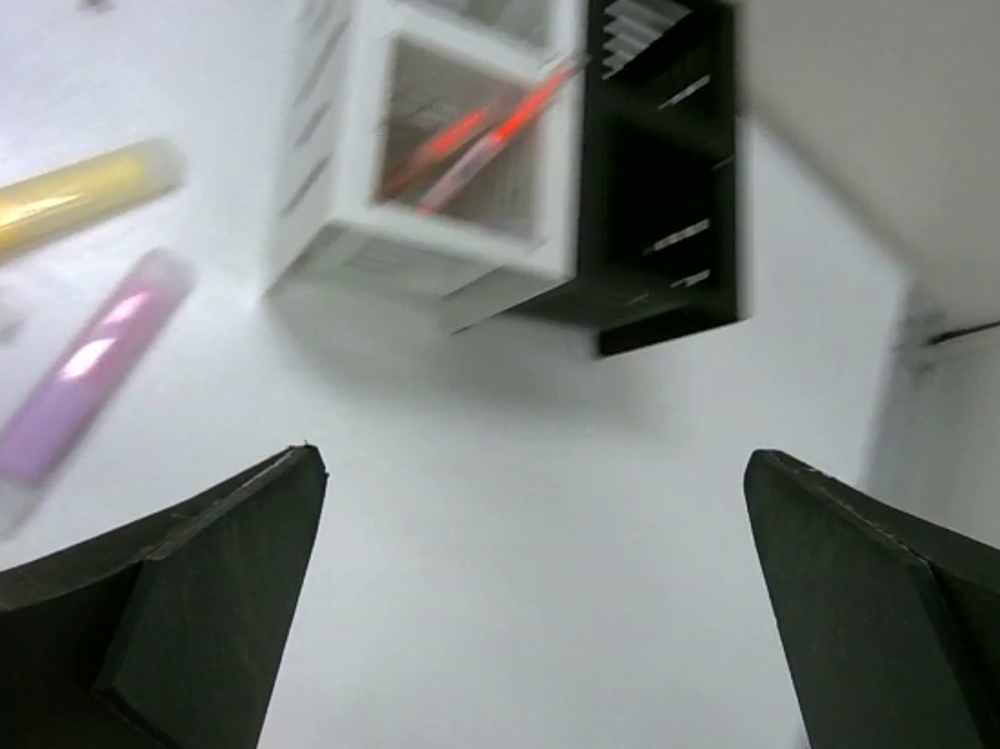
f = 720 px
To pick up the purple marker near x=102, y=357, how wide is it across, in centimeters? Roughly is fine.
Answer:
3 cm
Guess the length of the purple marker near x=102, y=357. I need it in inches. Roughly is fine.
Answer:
5 in
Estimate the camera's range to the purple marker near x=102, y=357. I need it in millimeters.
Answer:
321 mm
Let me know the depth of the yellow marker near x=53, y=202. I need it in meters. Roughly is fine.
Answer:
0.32 m
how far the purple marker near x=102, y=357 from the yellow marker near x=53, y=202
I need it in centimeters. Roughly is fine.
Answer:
7 cm
